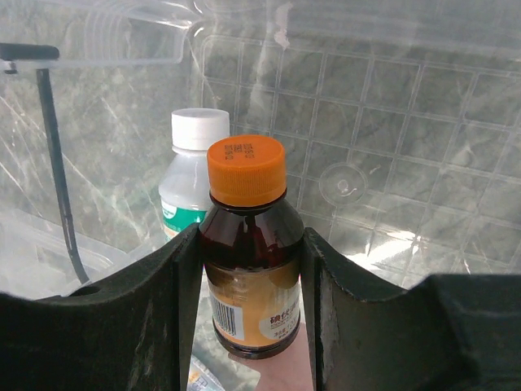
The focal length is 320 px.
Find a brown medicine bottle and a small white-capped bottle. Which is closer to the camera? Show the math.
Brown medicine bottle: pixel (252, 230), depth ≈ 11.7 cm
Small white-capped bottle: pixel (198, 128), depth ≈ 15.4 cm
Comparison: 11.7 < 15.4
Answer: brown medicine bottle
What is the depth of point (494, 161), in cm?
14.6
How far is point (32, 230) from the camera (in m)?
0.292
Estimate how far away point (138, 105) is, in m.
0.202
